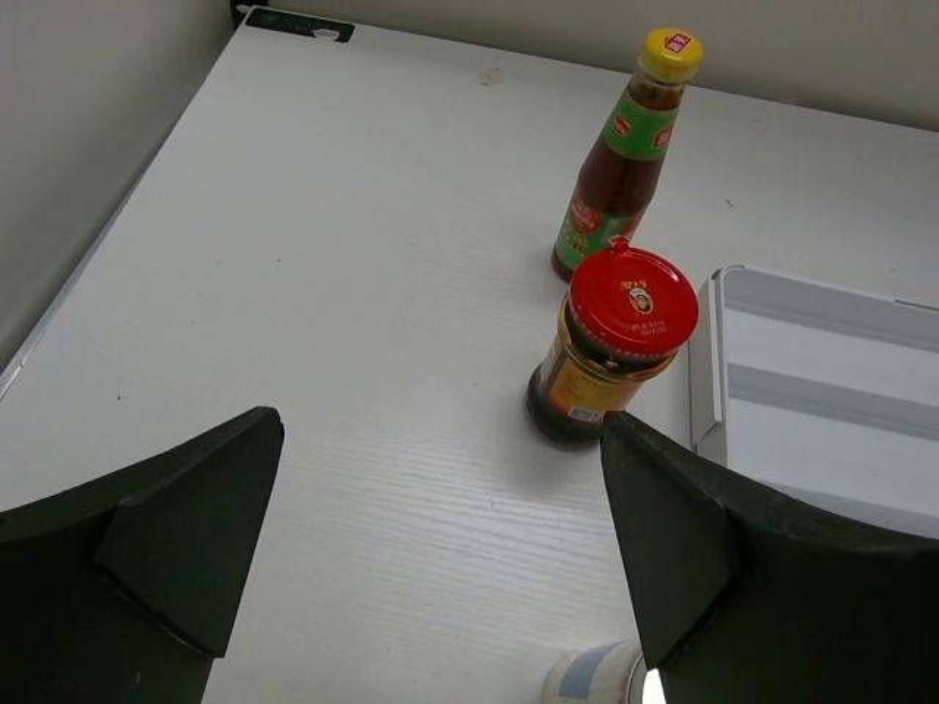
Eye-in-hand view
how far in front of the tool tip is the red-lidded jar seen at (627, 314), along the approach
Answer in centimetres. 11.3
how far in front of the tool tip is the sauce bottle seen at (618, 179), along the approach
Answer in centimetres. 23.9
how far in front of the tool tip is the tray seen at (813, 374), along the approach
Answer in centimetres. 18.1
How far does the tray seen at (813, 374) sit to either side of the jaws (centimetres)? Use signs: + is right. 26.9
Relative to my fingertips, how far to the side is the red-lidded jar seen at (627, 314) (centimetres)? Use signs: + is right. 8.7
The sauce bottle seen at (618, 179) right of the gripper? Yes.
